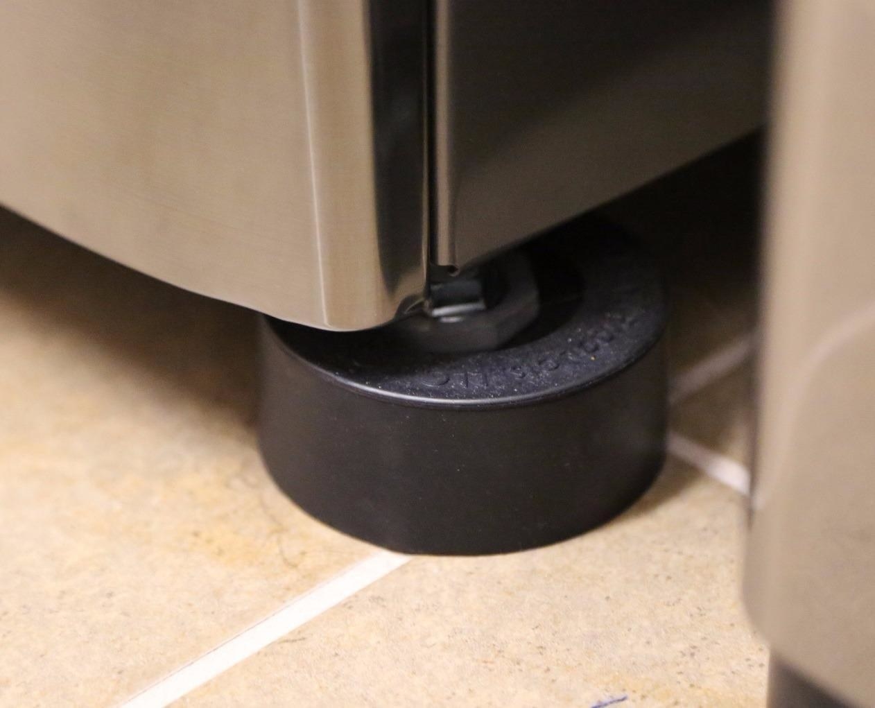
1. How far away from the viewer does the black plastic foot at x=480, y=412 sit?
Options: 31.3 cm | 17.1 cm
31.3 cm
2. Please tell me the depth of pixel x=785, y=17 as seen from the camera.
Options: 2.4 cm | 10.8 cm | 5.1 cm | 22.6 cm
22.6 cm
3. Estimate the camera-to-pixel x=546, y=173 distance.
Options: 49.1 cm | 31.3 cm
31.3 cm
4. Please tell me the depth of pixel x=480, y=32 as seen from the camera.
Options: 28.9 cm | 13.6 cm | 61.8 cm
28.9 cm
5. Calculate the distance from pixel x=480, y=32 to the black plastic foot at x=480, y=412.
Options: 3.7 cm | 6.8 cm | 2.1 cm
6.8 cm
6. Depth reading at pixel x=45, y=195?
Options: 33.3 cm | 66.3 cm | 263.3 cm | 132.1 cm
33.3 cm
